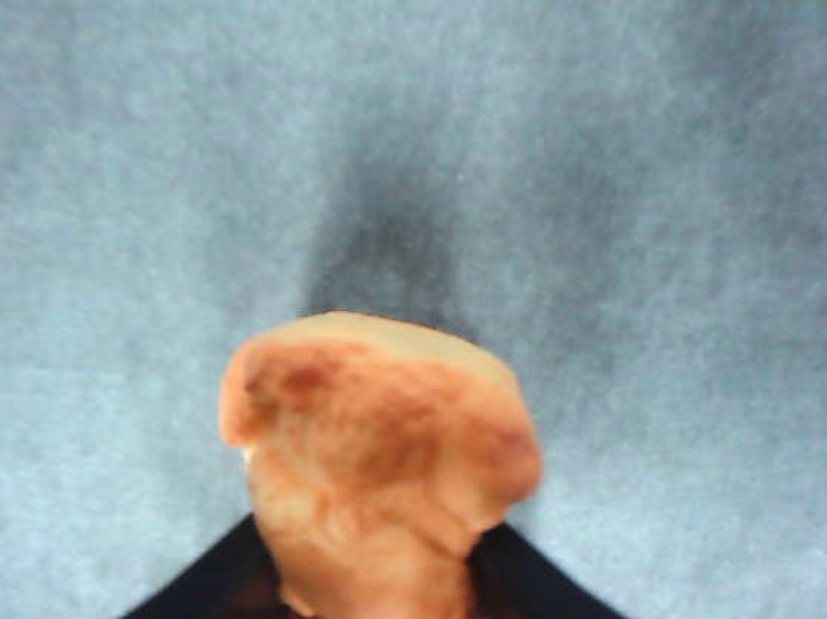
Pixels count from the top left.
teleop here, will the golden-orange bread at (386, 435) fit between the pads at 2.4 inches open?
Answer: yes
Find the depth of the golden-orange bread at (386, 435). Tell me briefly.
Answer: It's about 3.4 inches away.
